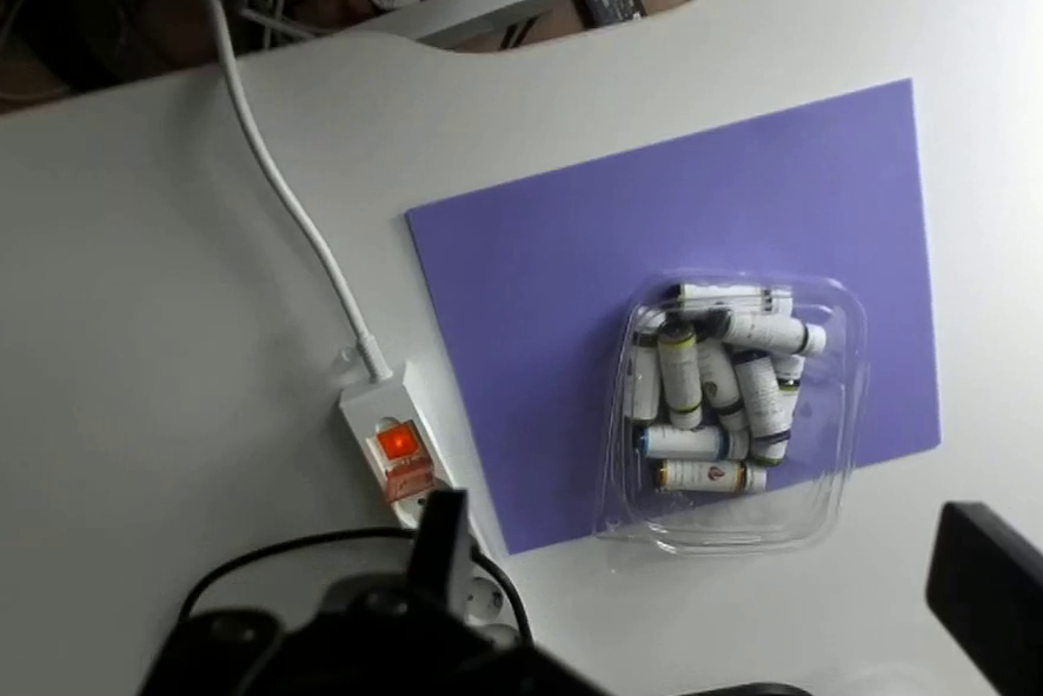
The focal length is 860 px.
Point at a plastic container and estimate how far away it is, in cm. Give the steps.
Pixel: (692, 504)
Edge pixels: (606, 402), (858, 425)
Span in pixels = sqrt((858 - 606)**2 + (425 - 402)**2) = 253 px
Physical span ~ 18.1 cm
Depth = focal length * physical span / span in pixels = 860 * 18.1 / 253 = 61.5 cm
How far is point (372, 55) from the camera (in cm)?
50.6
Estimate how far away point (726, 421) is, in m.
0.592
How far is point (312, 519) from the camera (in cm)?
61.1
